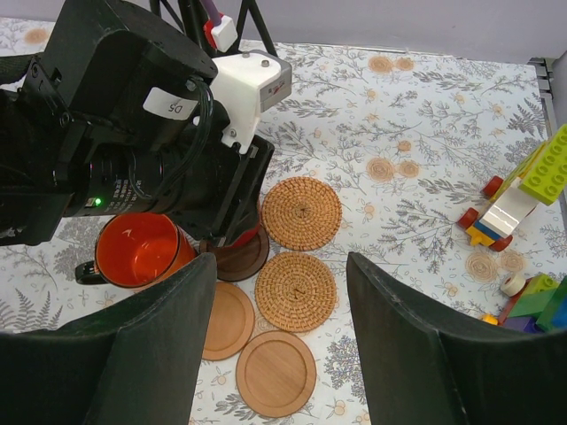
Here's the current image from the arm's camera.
Suppose the picture is rotated 270 degrees clockwise. Is the orange cup seen at 143,247 then in the bottom or top half?
Answer:
bottom
In a selfie-style mirrored version of this photo, is the orange cup seen at 143,247 on the left side?
Answer:
no
